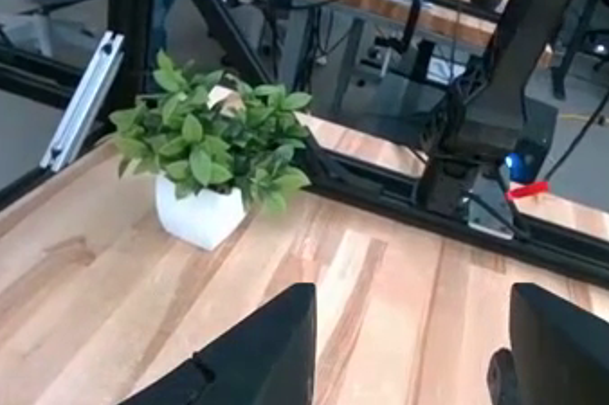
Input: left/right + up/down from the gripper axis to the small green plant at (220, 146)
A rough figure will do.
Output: left by 5 in, down by 2 in
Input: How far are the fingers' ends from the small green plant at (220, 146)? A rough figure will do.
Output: 14 in
